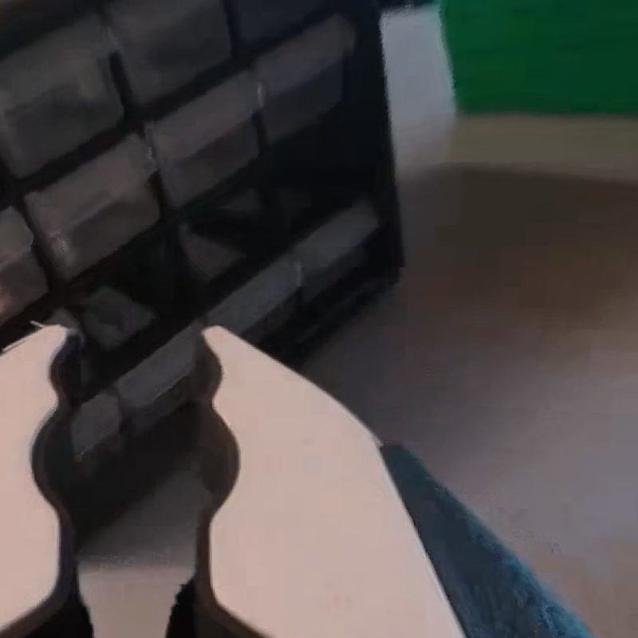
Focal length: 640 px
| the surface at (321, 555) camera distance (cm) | 7.7 |
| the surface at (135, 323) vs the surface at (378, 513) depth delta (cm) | 19.8 |
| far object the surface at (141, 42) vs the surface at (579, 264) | surface at (579, 264) |
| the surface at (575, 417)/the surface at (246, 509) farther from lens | surface at (575, 417) |
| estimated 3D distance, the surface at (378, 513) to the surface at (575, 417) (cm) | 24.1 |
